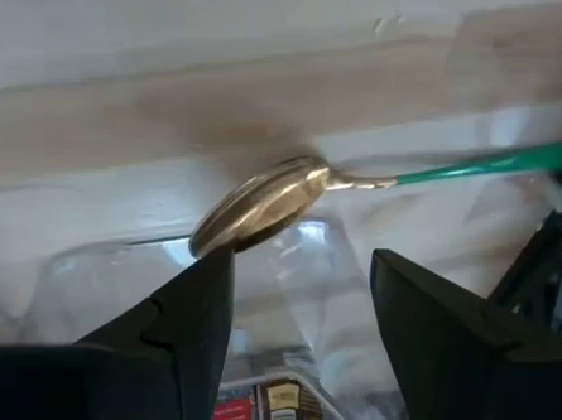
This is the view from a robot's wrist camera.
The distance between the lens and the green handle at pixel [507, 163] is 195 millimetres.
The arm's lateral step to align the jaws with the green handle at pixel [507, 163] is 104 millimetres right.
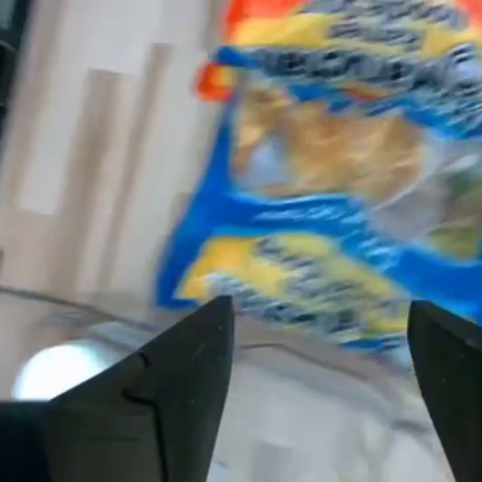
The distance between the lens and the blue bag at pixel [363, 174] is 156 millimetres.
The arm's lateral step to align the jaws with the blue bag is 18 millimetres right.
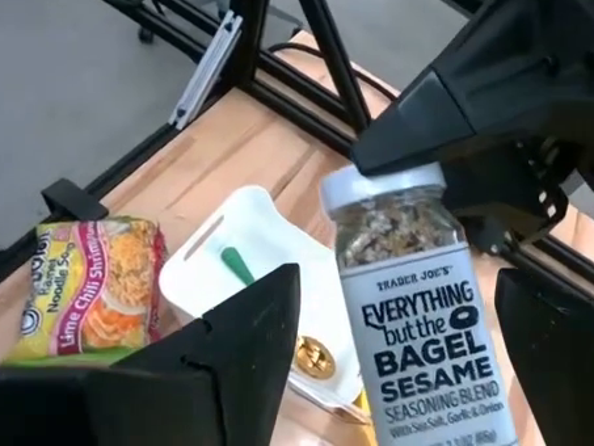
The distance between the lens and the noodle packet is 360 millimetres.
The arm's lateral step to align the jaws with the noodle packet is 246 millimetres left.
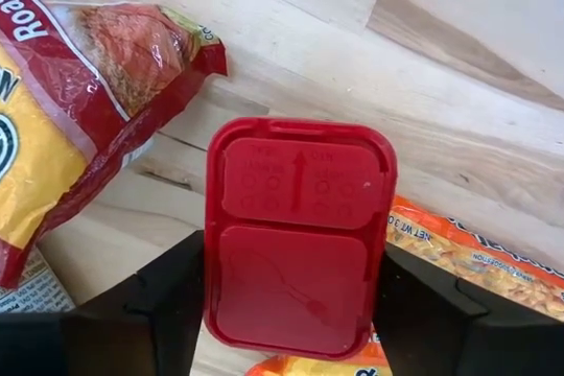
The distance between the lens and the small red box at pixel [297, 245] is 86 millimetres.
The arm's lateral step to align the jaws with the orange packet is 92 millimetres right.
